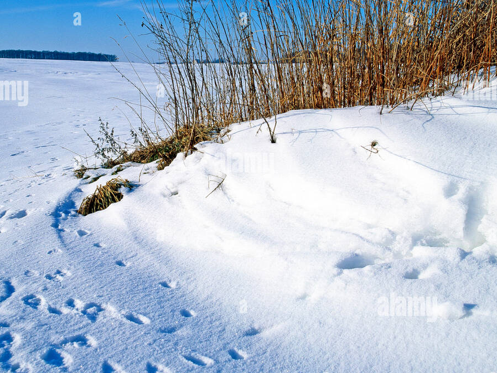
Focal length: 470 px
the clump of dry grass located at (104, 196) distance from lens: 280.4 centimetres
